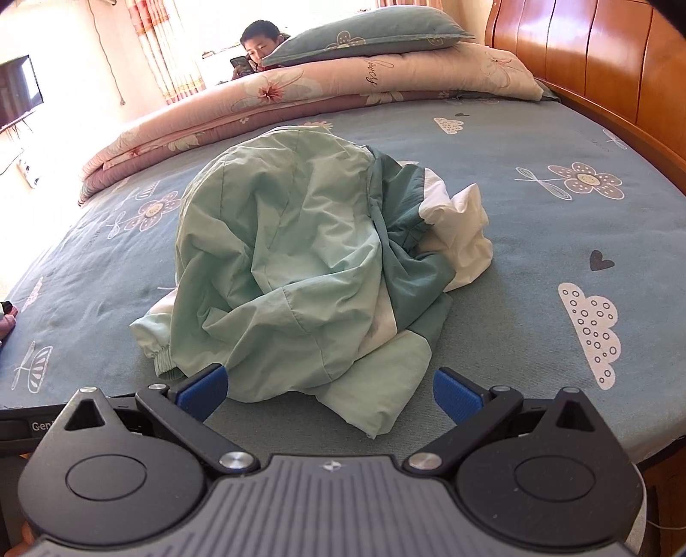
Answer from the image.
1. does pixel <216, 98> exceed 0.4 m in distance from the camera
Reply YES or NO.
YES.
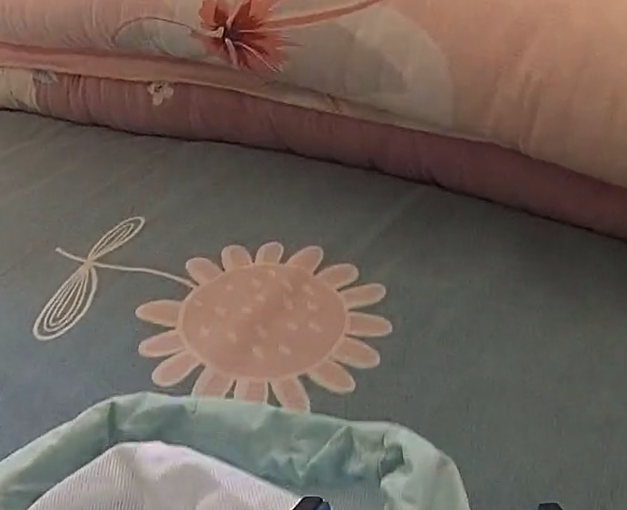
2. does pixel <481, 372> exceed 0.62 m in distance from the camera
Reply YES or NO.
NO.
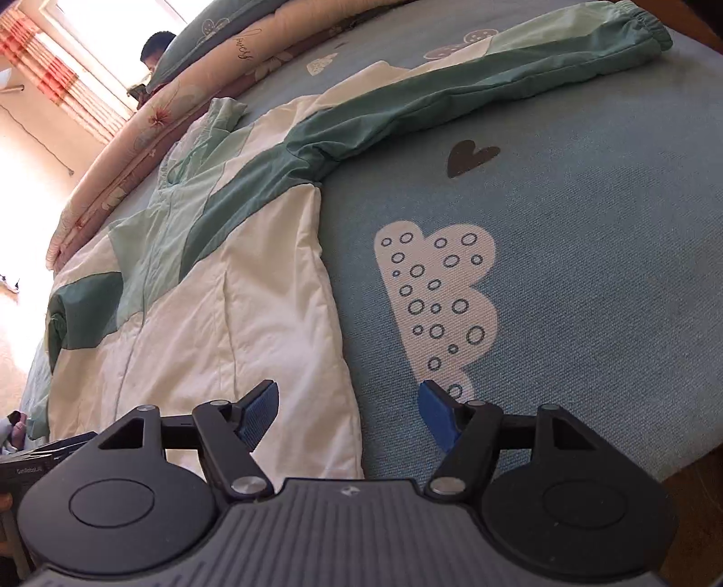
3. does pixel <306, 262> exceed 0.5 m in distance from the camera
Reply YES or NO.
NO.
